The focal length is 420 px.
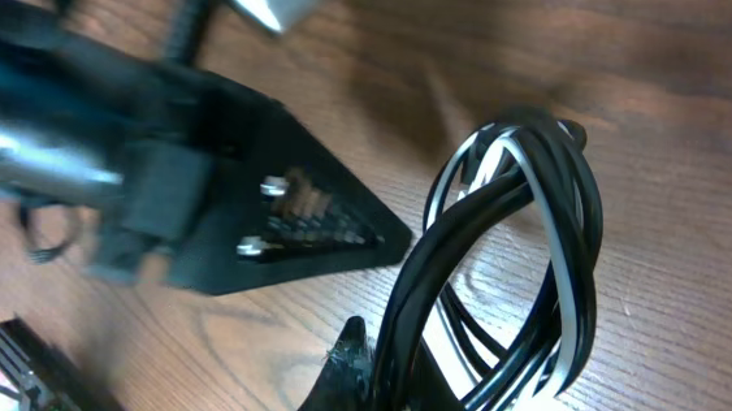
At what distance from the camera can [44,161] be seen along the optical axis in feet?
0.419

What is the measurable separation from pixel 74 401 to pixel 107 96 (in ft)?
1.564

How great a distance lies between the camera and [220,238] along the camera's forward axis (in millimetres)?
131

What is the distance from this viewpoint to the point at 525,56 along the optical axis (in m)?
0.213

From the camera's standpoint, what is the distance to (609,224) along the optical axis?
198mm

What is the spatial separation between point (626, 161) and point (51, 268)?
0.595 meters

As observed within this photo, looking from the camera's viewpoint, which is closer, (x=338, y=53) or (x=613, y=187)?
(x=613, y=187)

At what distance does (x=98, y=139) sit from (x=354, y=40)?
0.581 ft

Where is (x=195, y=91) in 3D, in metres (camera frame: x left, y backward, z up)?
(0.046, -0.114, 0.031)

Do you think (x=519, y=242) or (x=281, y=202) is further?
(x=519, y=242)

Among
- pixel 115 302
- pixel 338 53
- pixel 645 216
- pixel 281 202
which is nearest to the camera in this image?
pixel 281 202

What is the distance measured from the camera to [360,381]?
76mm

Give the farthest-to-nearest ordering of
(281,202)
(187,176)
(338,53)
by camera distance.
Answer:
(338,53) > (281,202) > (187,176)

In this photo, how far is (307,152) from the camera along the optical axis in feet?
0.462

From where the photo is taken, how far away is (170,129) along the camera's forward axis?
0.374 feet

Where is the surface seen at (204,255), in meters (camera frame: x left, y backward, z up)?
(0.050, -0.131, -0.015)

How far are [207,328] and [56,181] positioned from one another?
0.257 m

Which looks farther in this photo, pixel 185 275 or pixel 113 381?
pixel 113 381

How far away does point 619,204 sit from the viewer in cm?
19.6

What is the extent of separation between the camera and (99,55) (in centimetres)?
13.6

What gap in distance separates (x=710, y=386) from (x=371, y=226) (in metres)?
0.167

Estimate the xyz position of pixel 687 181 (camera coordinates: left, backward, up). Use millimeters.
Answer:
(-141, -182, 11)

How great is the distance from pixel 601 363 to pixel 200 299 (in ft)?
0.986
